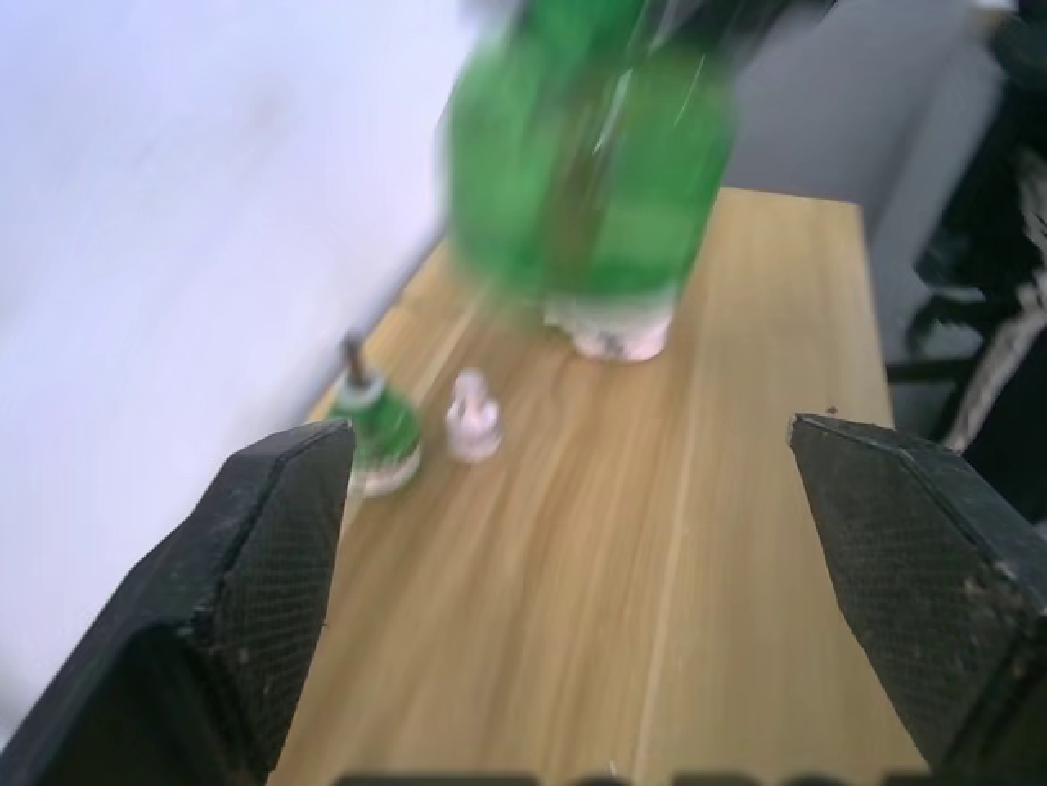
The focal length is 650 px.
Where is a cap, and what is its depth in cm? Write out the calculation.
Location: (475, 415)
Edge pixels: (473, 369), (473, 462)
Apparent span = 462 − 369 = 93 px
Actual span ≈ 4.4 cm
Depth = focal length × actual span / apparent span = 650 × 4.4 / 93 = 30.8 cm
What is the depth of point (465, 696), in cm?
22.5
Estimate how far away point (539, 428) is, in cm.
31.9
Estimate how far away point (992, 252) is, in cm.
80.5
